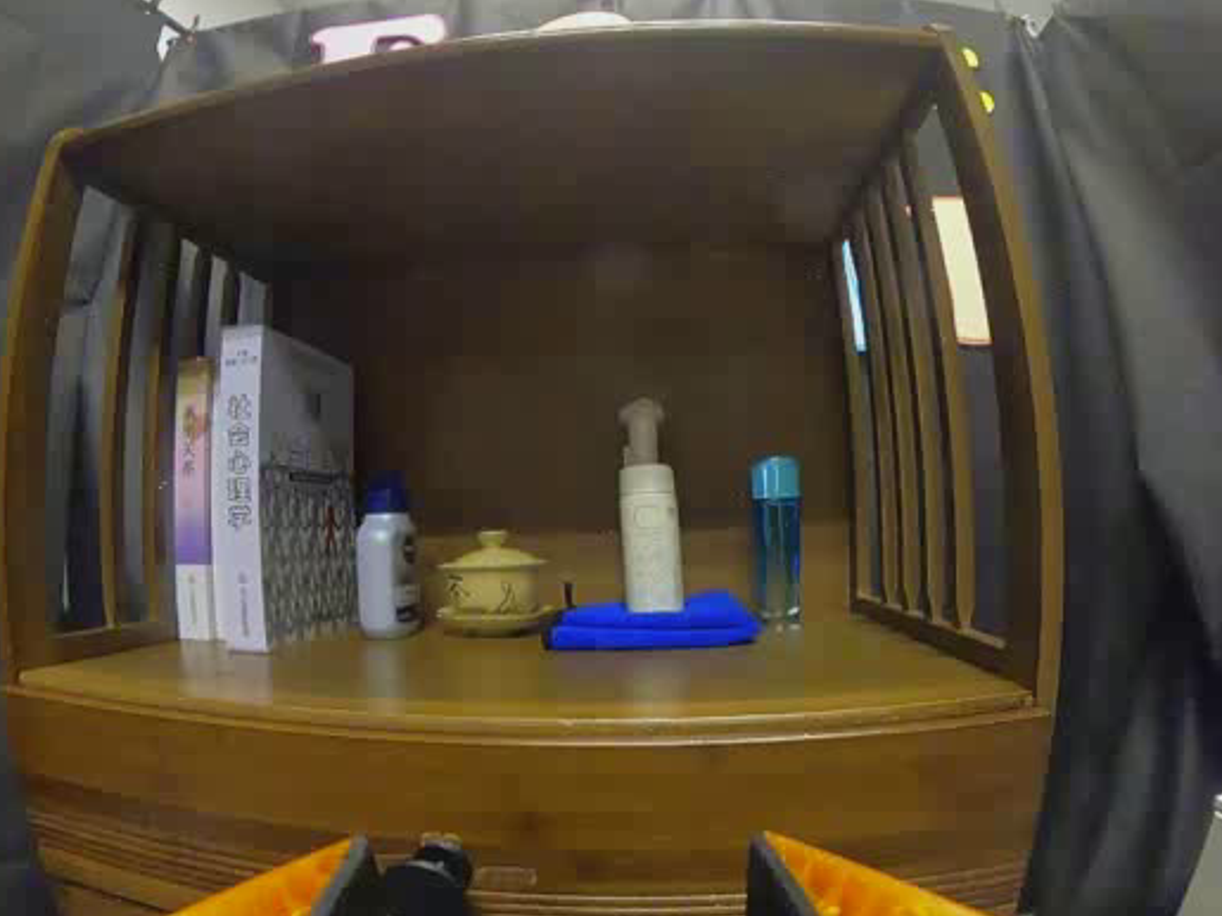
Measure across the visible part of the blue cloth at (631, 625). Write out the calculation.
Real size: about 13.0 cm
Edge pixels: (548, 633), (751, 614)
Size in the image = sqrt((751 - 548)^2 + (633 - 614)^2) = 204 px
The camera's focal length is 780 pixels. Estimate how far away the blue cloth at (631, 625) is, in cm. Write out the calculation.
Depth = focal length * real size / size in the image = 780 * 13.0 / 204 = 49.7 cm
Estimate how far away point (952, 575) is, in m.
0.394
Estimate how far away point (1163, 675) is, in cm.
85.6
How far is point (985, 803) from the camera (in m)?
0.281
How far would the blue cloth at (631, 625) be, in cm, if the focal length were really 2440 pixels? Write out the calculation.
Depth = focal length * real size / size in the image = 2440 * 13.0 / 204 = 155.5 cm
